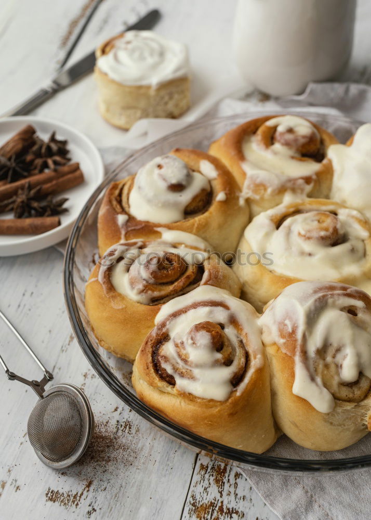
To pick up the cinnamon roll located at column 209, row 370, how wide is it across (inches)? Return JSON.
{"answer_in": 3.2}

How far away does the cinnamon roll located at column 209, row 370 sit from the point where this was shot (inches)? Return JSON.
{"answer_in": 14.1}

Hey, how wide's the star anise located at column 48, row 154 (inches)? Return JSON.
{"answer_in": 1.1}

Could you estimate how far the star anise located at column 48, row 154 is from the camera (inches)? Return JSON.
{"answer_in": 20.9}

